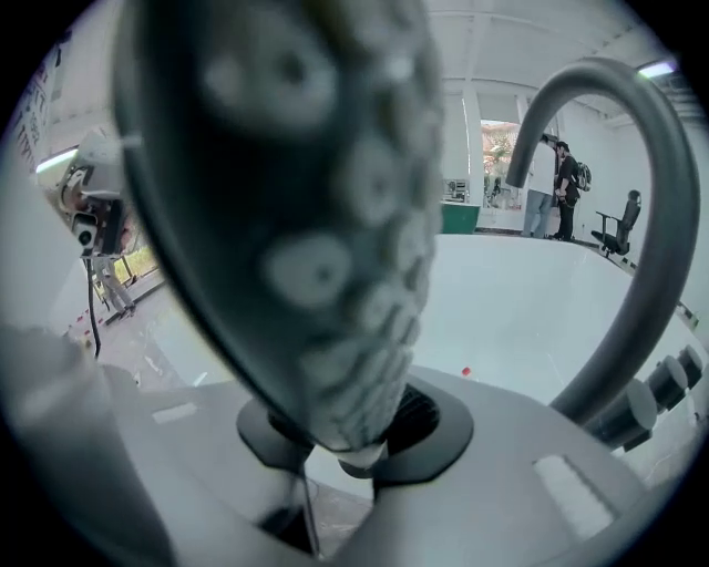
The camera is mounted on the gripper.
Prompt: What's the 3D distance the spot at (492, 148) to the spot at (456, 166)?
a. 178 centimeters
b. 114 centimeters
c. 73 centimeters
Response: c. 73 centimeters

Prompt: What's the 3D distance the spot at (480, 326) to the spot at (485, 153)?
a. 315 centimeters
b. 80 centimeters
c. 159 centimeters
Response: a. 315 centimeters

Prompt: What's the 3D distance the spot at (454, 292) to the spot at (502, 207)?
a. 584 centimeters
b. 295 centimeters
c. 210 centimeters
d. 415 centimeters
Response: b. 295 centimeters

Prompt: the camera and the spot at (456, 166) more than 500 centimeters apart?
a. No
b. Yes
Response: a. No

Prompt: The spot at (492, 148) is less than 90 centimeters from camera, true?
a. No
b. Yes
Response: a. No

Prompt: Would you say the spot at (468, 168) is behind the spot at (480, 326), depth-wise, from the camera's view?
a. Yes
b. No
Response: a. Yes

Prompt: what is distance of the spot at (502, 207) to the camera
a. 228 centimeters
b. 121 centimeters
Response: a. 228 centimeters

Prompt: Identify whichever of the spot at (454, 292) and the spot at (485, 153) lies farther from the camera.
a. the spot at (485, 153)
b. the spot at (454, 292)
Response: a. the spot at (485, 153)

